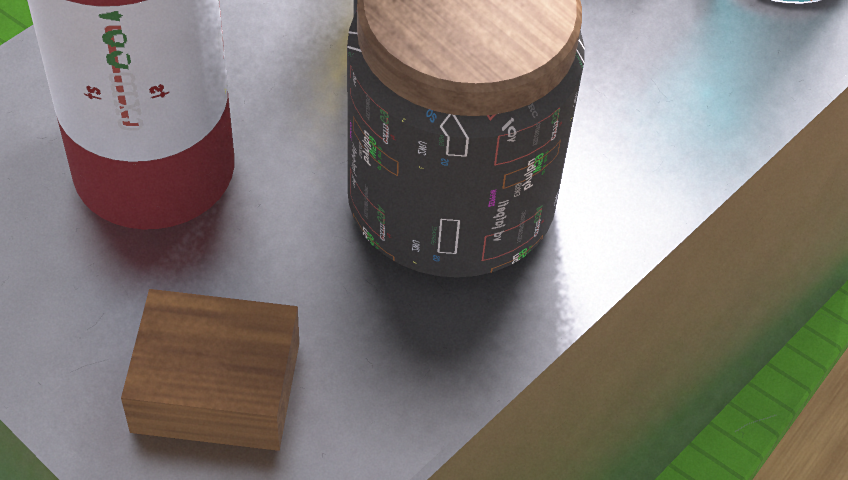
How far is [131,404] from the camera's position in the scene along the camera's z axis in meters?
0.478

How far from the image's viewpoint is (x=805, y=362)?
85.6 cm

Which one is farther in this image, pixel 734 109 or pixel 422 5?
pixel 734 109

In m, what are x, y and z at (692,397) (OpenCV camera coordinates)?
(0.134, 0.078, 0.748)

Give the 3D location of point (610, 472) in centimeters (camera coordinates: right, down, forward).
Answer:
(8.8, 11.0, 70.8)

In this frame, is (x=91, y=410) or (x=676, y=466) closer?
(x=91, y=410)

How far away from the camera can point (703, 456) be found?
81.9 cm

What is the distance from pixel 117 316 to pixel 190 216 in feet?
0.155

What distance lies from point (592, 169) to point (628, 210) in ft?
0.073

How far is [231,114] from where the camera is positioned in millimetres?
573

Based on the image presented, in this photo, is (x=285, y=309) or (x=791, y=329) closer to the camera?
(x=285, y=309)

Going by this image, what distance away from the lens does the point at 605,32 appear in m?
0.606

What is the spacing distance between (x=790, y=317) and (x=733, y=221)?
0.250 metres

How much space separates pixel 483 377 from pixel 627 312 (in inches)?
2.76

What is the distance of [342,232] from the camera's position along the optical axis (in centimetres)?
54.4

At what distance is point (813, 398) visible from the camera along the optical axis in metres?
1.665

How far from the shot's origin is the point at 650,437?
72.9cm

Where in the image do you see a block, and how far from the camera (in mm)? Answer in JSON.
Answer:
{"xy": [212, 369], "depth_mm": 482}
